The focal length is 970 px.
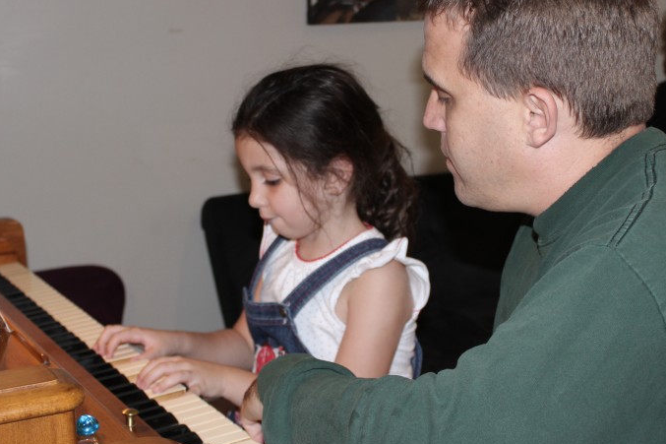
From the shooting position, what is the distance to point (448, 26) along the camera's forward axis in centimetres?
109

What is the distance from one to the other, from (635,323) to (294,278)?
1040 mm

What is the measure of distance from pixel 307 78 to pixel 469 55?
0.79 m

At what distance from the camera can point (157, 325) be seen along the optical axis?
126 inches

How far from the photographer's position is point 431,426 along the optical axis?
2.82 feet

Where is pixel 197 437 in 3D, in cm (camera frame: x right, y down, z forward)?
(-19, 29, 133)

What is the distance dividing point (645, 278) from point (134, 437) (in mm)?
632

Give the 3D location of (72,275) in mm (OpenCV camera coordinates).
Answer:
(-789, 161, 2937)

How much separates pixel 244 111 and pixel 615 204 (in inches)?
37.9

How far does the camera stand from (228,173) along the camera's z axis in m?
3.21

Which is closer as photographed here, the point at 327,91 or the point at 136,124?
the point at 327,91

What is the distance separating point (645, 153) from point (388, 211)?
86cm

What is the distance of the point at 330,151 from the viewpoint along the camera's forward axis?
177 cm

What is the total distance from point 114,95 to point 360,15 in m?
0.90

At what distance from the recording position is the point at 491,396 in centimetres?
84

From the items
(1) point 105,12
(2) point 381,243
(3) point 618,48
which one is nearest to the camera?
(3) point 618,48

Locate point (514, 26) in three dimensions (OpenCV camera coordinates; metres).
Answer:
(0.19, -0.21, 1.04)

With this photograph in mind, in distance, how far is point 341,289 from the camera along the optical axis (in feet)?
5.72

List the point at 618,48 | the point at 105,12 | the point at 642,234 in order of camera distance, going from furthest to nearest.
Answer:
the point at 105,12, the point at 618,48, the point at 642,234

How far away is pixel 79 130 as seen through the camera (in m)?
2.93

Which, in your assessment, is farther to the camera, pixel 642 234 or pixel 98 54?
pixel 98 54

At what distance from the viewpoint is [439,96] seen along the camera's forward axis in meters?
1.14
